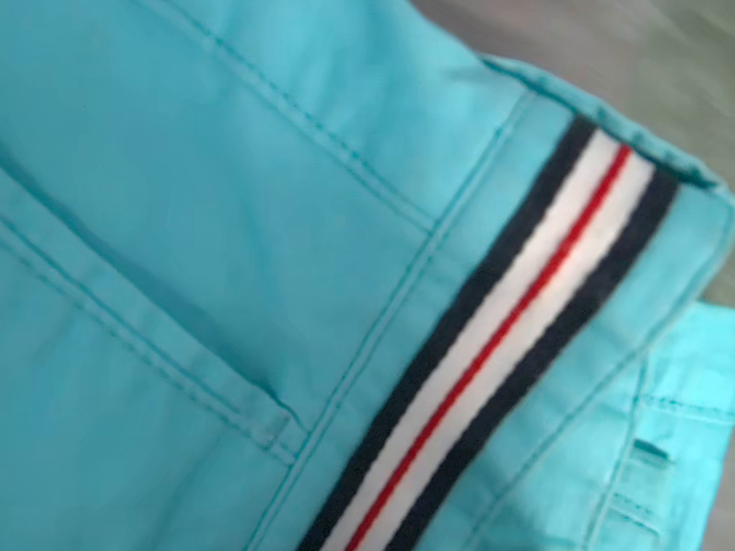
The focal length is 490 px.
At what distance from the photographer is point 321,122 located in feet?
0.299

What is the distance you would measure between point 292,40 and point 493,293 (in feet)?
0.181

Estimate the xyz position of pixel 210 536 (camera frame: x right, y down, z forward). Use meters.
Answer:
(-0.029, 0.046, 0.088)

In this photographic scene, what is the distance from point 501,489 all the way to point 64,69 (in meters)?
0.106

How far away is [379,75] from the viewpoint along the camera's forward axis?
3.58 inches

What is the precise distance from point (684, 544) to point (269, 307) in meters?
0.105

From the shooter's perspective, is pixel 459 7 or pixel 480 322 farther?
pixel 459 7

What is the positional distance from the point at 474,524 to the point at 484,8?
105 mm

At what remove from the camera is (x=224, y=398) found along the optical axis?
0.297 ft

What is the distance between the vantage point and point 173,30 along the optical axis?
0.305ft

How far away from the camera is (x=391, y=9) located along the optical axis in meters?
0.092

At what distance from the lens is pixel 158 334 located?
0.300ft

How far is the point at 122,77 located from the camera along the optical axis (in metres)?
0.093

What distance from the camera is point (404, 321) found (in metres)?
0.090

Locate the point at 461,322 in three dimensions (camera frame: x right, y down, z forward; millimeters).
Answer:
(18, 9, 89)

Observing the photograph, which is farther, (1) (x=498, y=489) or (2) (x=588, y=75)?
(2) (x=588, y=75)

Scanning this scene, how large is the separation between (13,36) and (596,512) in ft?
0.448

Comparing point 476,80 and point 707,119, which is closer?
point 476,80

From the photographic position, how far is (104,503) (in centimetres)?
9.0

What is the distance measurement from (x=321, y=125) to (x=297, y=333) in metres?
0.035

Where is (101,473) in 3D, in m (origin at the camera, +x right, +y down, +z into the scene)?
(-0.048, 0.034, 0.090)
